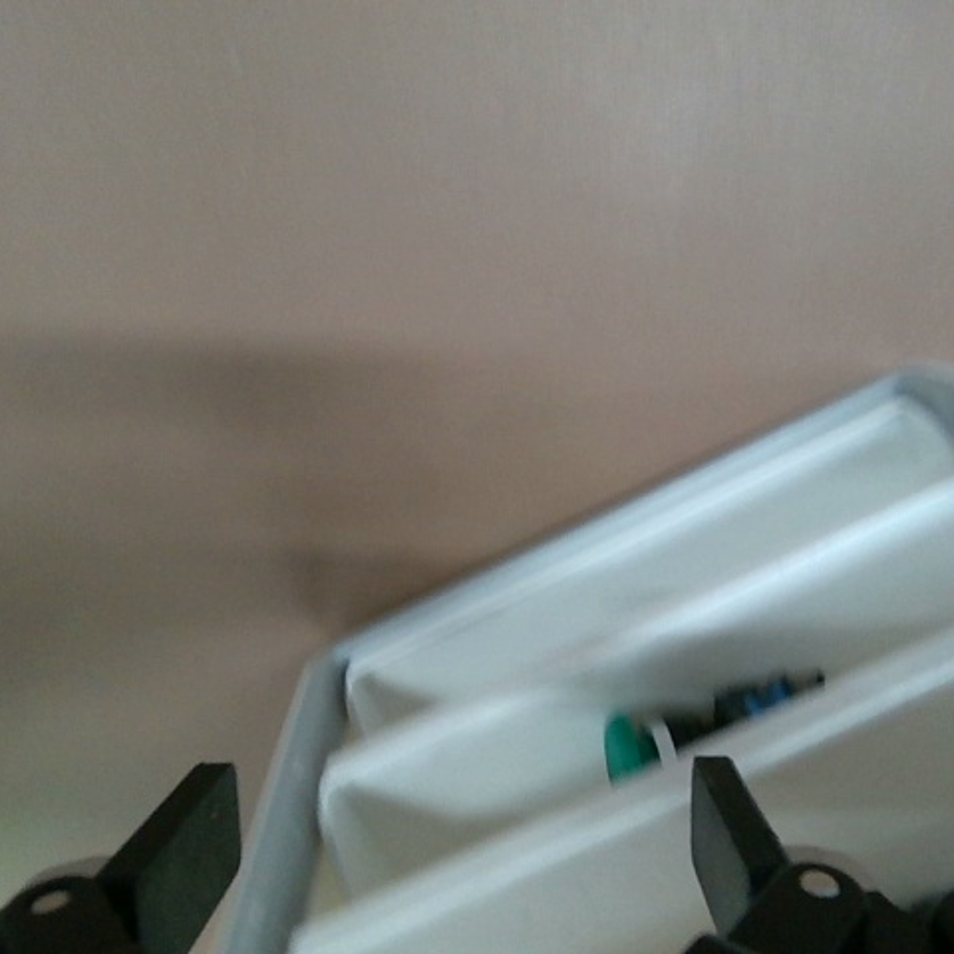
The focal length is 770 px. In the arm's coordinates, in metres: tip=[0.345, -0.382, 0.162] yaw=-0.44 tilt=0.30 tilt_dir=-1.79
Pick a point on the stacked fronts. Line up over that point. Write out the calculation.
Stacked fronts: pixel (670, 686)
Going straight down, the gripper lands at: (463, 484)
Offset right in the picture ≈ 0.066 m
Offset up in the picture ≈ -0.040 m
Picture right, in the arm's axes = (cos(yaw), sin(yaw)) = (cos(-0.44), sin(-0.44)) = (0.905, -0.426)
Picture up, in the arm's axes = (-sin(yaw), cos(yaw)) = (0.426, 0.905)
Move = offset right × picture right + offset up × picture up = 0.066 × (0.905, -0.426) + (-0.040) × (0.426, 0.905) = (0.043, -0.064) m
New position = tip + move = (0.345, -0.382) + (0.043, -0.064) = (0.388, -0.446) m
Distance to move = √(0.043² + (-0.064)²) = 0.077 m
Lined up before the move (within 0.02 m)? 0.077 ≥ 0.02, so no
